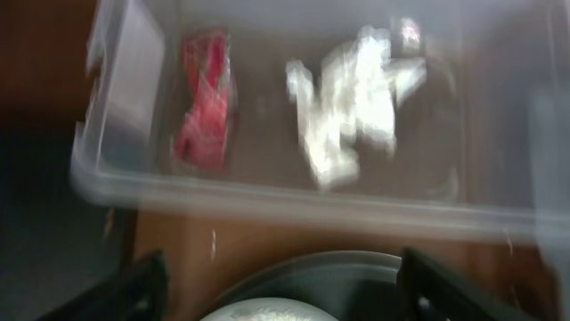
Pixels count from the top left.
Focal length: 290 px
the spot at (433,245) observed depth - 266 mm
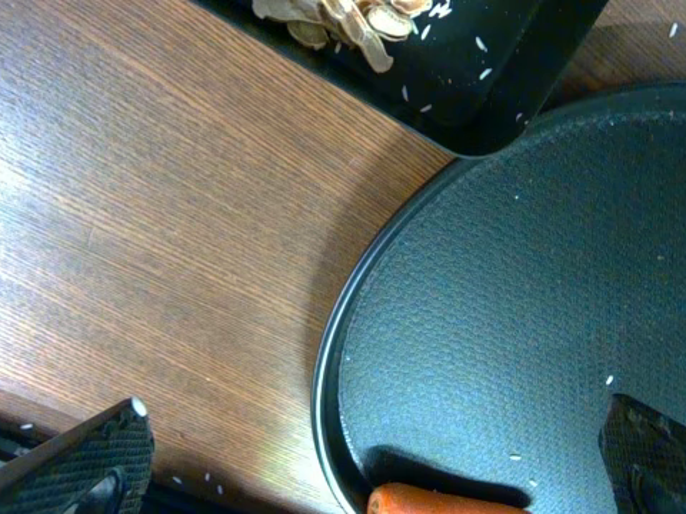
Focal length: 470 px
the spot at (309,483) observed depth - 312 mm
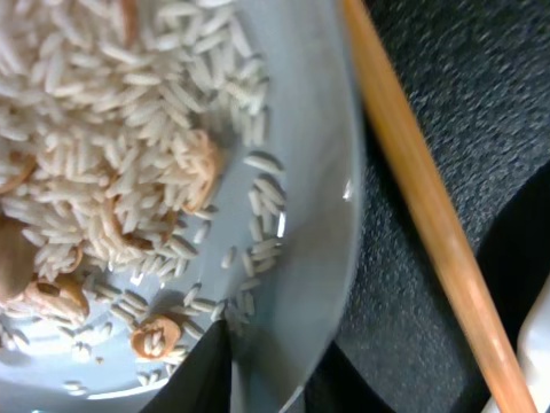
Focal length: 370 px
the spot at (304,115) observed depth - 63 mm
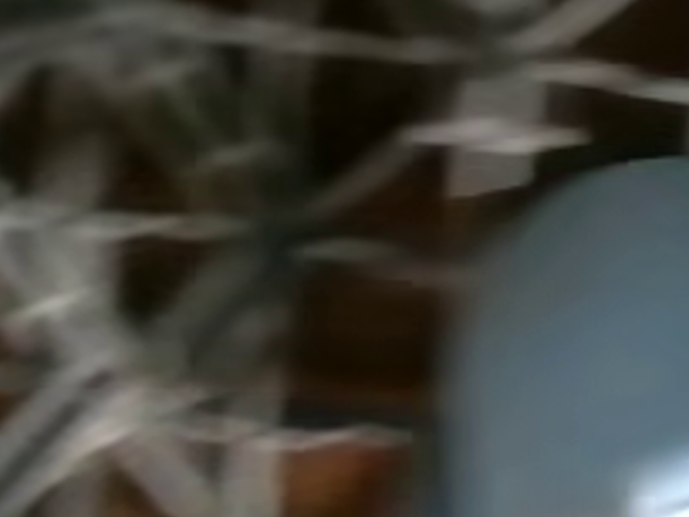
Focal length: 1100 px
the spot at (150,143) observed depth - 211 mm
